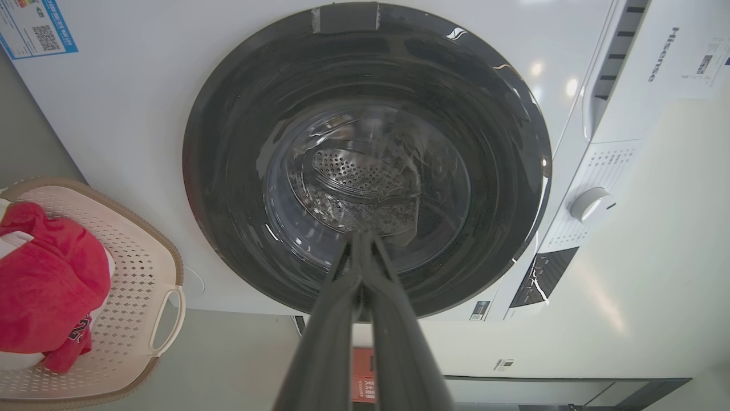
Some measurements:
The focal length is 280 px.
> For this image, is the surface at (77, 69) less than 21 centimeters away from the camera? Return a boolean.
False
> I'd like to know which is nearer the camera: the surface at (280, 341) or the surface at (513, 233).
The nearer one is the surface at (513, 233).
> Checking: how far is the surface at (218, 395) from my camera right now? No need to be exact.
It's roughly 89 centimeters from the lens.
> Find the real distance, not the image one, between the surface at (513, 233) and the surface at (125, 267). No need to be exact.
~64 centimeters
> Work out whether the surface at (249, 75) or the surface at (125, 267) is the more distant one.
The surface at (125, 267) lies farther out.
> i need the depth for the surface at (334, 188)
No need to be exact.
Roughly 45 centimeters.
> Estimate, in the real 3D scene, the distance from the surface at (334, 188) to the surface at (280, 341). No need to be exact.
Looks like 123 centimeters.
